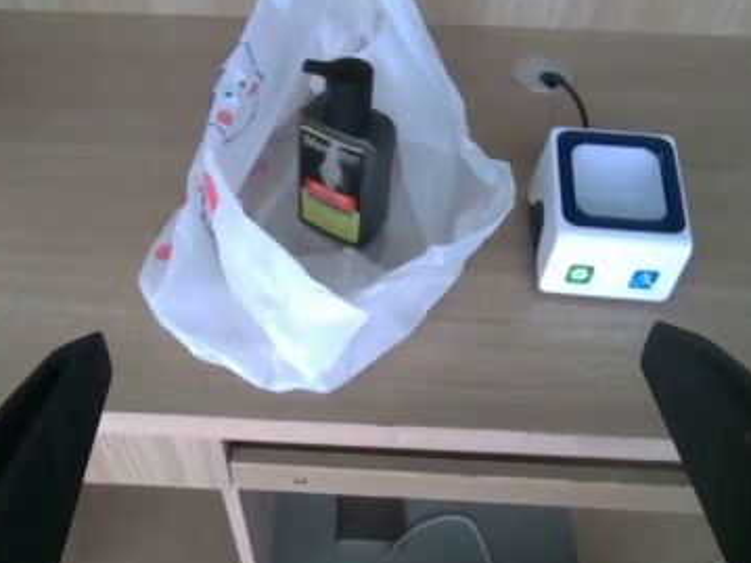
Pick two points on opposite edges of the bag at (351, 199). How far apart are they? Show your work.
Physical size ≈ 17.3 cm
Edge pixels: (206, 129), (470, 256)
Apparent size = sqrt((470 - 206)^2 + (256 - 129)^2) = 293 px
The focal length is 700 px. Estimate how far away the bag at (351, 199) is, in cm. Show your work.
Depth = focal length * physical size / apparent size = 700 * 17.3 / 293 = 41.3 cm
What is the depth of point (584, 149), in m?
0.488
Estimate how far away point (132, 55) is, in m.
0.657
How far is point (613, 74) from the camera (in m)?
0.647
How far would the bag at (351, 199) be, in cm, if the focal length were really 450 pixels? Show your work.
Depth = focal length * physical size / apparent size = 450 * 17.3 / 293 = 26.6 cm
